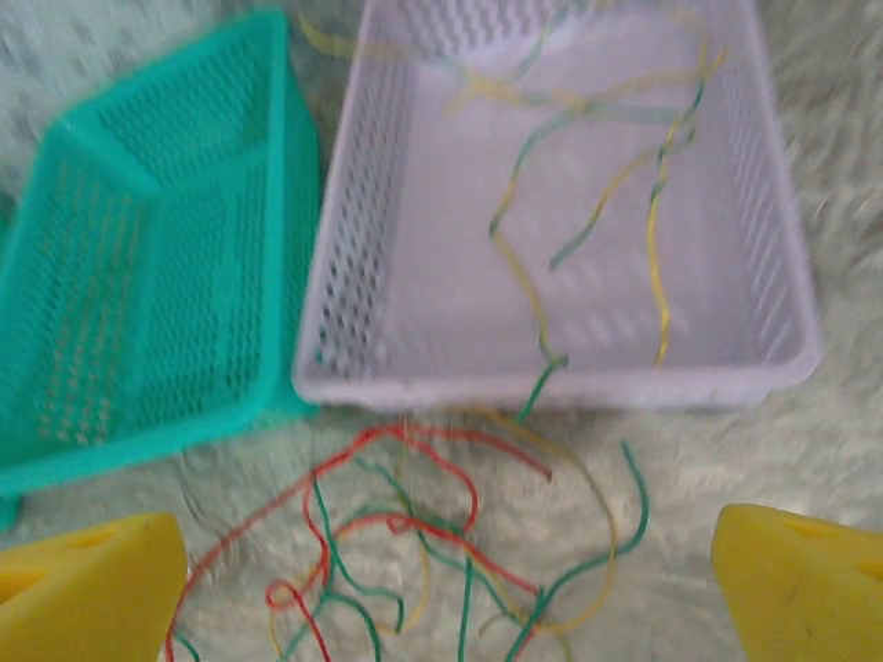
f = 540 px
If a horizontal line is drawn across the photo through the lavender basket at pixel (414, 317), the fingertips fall below it.
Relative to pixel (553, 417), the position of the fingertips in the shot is lower.
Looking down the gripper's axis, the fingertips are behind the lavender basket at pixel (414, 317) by 11.1 in.
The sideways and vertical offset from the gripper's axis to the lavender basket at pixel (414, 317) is 0.8 in to the left and 3.3 in down.
